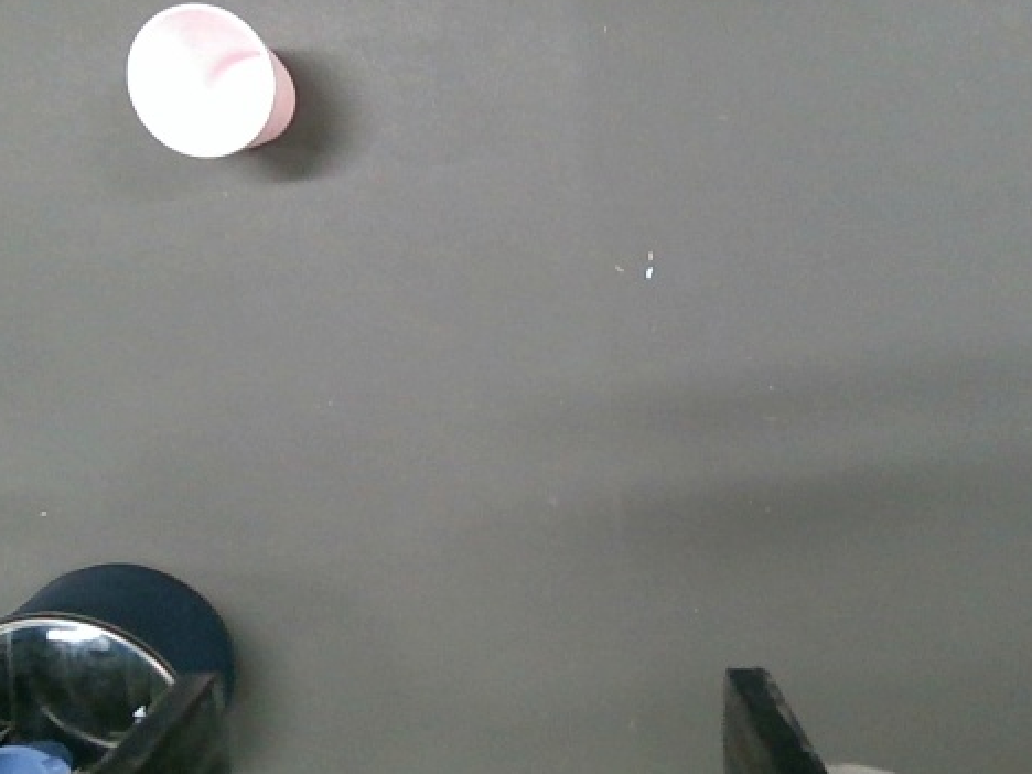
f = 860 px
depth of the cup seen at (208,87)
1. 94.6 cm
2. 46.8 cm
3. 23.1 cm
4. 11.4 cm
2.
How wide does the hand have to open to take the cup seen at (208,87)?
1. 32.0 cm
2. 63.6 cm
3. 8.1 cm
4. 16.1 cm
3.
